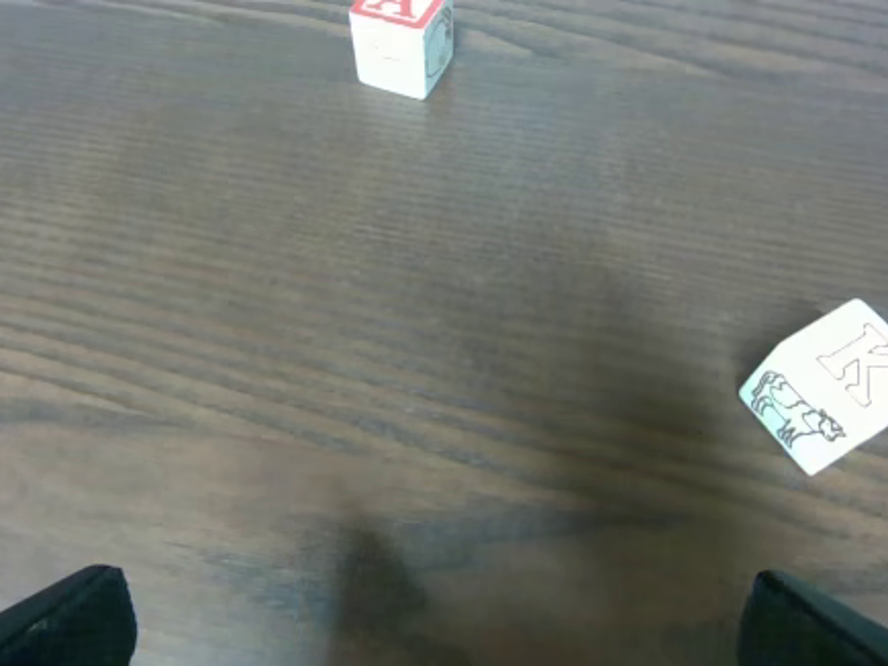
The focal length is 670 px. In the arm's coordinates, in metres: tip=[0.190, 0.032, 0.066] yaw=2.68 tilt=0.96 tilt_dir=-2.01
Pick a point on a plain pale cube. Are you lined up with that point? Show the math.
Plain pale cube: at (405, 33)
Where the gripper would land, going straight down: (431, 659)
Gap right in the image ≈ -0.010 m
Gap up in the image ≈ 0.203 m
Image right, in the arm's axes = (cos(yaw), sin(yaw)) = (cos(2.68), sin(2.68)) = (-0.895, 0.445)
Image up, in the arm's axes = (-sin(yaw), cos(yaw)) = (-0.445, -0.895)
Move = gap right * image right + gap up * image up = -0.010 * (-0.895, 0.445) + 0.203 * (-0.445, -0.895) = (-0.081, -0.186) m
New position = tip + move = (0.190, 0.032) + (-0.081, -0.186) = (0.109, -0.154) m
Distance to move = sqrt((-0.081)^2 + (-0.186)^2) = 0.203 m
Lined up (within 0.02 m)? 0.203 >= 0.02, so no
